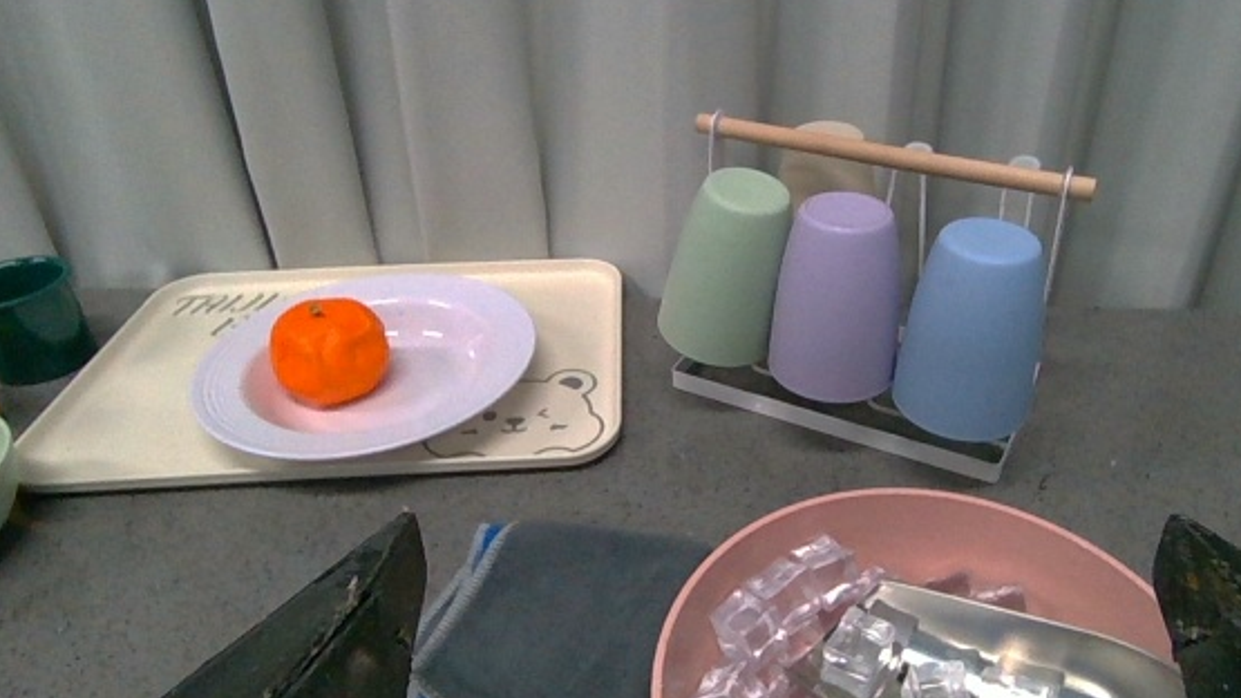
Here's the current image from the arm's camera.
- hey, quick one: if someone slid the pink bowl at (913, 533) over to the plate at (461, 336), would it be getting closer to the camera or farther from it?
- Farther.
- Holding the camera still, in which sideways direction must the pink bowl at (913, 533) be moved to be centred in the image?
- Left.
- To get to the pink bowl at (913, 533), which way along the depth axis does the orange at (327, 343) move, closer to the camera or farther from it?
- Closer.
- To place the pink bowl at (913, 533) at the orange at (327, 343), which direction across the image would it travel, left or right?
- Left.
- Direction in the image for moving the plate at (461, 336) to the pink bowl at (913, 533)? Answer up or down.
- Down.
